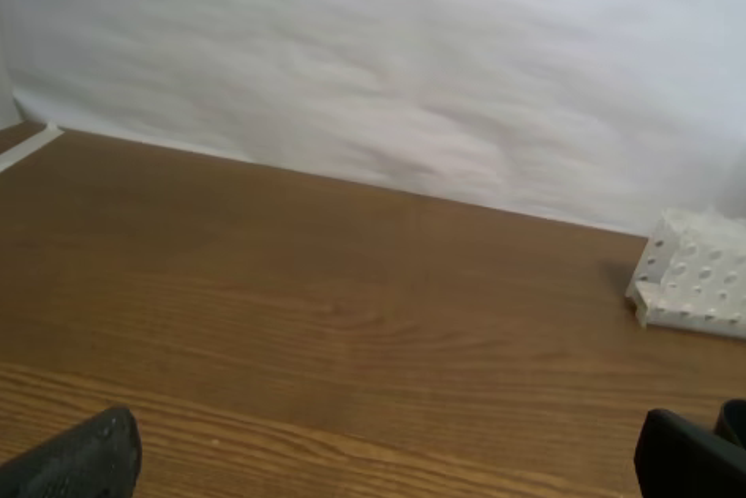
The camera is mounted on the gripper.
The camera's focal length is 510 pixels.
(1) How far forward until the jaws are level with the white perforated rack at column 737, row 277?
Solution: 31.0 centimetres
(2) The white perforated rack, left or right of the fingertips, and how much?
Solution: 28.7 centimetres to the right
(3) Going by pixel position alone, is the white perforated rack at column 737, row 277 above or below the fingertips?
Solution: above
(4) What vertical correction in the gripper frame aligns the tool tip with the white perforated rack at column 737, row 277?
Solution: 13.3 centimetres down
